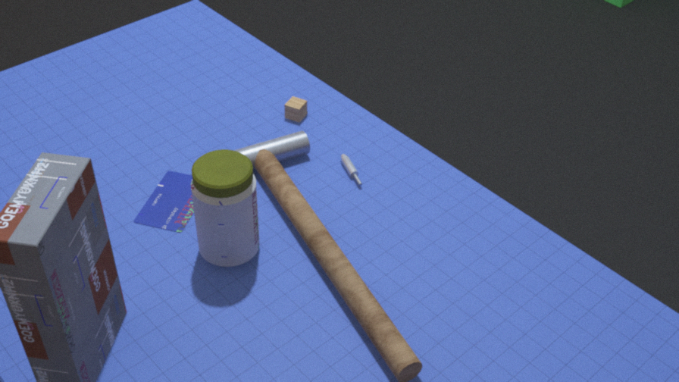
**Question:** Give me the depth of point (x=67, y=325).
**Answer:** around 23.8 in

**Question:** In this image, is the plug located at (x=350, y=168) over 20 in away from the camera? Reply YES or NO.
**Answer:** YES

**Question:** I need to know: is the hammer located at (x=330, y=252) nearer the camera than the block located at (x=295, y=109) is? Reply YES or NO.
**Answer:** YES

